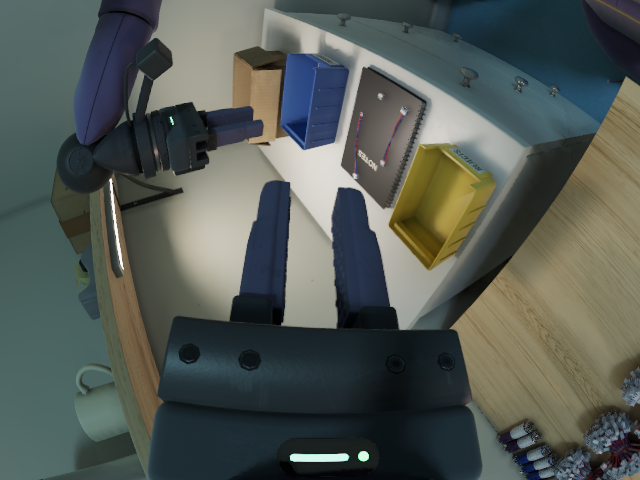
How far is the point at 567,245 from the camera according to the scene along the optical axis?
0.34 m

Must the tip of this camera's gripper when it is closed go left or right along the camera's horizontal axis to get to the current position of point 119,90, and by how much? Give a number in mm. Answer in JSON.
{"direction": "left", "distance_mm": 184}

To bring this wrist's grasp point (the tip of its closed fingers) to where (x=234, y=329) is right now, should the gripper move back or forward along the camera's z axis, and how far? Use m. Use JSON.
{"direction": "back", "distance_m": 0.062}

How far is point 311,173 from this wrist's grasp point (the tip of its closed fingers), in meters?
0.66

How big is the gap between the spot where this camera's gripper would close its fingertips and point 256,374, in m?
0.08

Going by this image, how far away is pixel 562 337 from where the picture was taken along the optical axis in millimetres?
370

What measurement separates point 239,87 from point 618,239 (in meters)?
0.82

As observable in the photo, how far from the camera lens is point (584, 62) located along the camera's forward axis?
0.68 meters

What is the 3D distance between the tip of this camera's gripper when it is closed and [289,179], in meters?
0.78

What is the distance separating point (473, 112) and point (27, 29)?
0.95 m

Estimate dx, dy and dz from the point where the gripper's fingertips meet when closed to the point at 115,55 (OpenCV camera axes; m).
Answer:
(-0.185, -0.154, 0.096)

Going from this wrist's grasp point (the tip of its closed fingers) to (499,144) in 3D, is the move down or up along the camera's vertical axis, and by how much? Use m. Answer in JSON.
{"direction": "up", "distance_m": 0.100}

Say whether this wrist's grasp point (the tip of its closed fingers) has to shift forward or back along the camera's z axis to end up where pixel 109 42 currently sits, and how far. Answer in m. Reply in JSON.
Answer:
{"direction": "forward", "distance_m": 0.090}

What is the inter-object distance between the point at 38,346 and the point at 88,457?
0.27 meters

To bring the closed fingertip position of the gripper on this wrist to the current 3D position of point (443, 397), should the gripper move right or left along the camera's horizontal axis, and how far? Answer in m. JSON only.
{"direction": "right", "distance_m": 0.030}

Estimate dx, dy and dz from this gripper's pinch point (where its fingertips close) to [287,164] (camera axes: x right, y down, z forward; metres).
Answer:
(-0.086, -0.191, 0.747)

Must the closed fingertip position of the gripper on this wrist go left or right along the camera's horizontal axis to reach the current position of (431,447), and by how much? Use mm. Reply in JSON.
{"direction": "right", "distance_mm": 26}

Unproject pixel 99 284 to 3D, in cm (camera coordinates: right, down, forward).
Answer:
(-30.9, 6.2, 38.3)

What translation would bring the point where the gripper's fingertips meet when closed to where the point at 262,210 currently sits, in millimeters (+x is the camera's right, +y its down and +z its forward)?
(-16, 6, -20)

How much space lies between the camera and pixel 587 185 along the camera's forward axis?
0.969 feet
